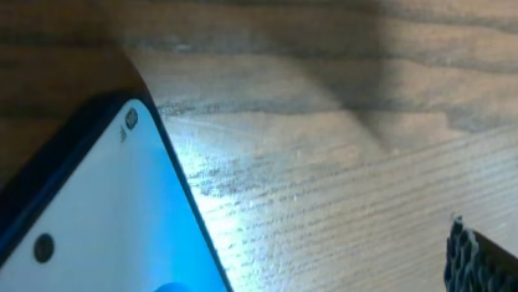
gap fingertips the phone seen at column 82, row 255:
1.9 in
